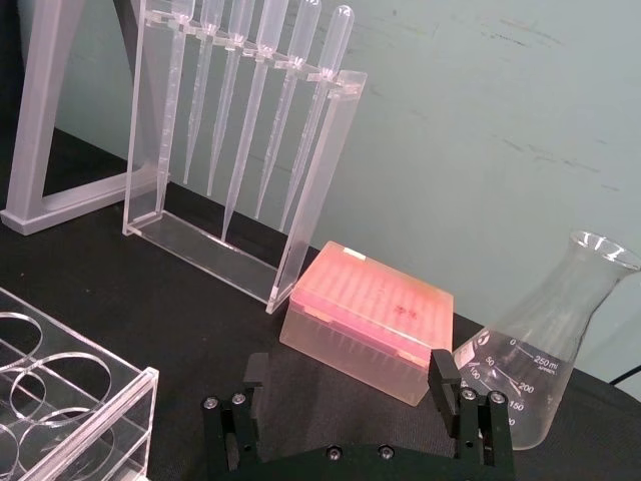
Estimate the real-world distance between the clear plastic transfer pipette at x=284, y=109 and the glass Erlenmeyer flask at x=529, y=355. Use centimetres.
23.7 centimeters.

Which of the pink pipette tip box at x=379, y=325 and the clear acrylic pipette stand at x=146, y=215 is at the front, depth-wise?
The pink pipette tip box.

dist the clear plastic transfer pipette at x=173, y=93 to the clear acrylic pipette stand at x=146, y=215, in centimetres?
11.8 centimeters.

